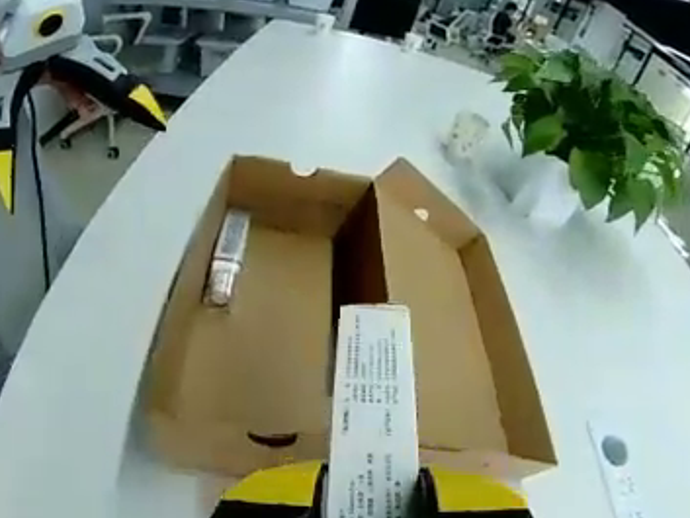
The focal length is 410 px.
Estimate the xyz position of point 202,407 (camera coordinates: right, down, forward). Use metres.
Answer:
(-0.112, 0.114, 0.293)

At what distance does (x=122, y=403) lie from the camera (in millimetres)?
276

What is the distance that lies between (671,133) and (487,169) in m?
0.378

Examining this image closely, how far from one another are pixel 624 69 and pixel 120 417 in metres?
7.344

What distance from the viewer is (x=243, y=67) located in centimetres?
88.6

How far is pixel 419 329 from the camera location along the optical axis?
1.027ft

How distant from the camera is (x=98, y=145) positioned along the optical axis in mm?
1868

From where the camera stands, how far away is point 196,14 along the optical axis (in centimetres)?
285.0

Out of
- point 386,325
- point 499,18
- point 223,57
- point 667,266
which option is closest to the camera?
point 386,325

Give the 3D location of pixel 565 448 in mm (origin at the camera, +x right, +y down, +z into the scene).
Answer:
(219, 190, 339)

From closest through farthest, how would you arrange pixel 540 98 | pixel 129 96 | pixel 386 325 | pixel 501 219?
pixel 386 325, pixel 129 96, pixel 540 98, pixel 501 219

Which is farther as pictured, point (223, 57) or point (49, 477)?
point (223, 57)

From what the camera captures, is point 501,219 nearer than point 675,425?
No

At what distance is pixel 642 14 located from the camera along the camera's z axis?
14.179 ft

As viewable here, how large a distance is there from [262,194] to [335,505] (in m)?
0.375

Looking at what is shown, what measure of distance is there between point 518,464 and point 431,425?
0.077 meters

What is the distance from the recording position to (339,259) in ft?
1.495

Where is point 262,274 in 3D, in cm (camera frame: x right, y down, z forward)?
(-8.3, 1.6, 41.4)

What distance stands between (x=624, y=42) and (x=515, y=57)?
21.862ft

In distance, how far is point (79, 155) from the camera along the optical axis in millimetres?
1772

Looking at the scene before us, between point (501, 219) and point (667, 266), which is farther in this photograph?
point (667, 266)

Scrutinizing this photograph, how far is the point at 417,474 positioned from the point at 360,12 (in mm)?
2664

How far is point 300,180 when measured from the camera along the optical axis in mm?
430
